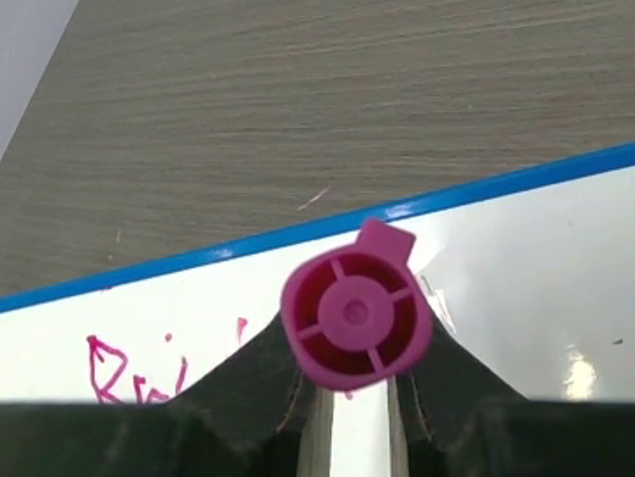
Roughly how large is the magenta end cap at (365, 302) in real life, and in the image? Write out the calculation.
Real size ≈ 1.7 cm
Edge pixels: (285, 332), (417, 284)
Size in pixels = sqrt((417 - 285)^2 + (332 - 284)^2) = 140 px
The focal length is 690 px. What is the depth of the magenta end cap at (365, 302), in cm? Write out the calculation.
Distance = focal length * real size / size in pixels = 690 * 1.7 / 140 = 8.4 cm
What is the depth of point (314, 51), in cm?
48.3
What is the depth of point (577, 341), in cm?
19.1
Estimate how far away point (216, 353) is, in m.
0.23
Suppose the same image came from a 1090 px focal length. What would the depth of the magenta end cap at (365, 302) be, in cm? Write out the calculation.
Distance = focal length * real size / size in pixels = 1090 * 1.7 / 140 = 13.2 cm
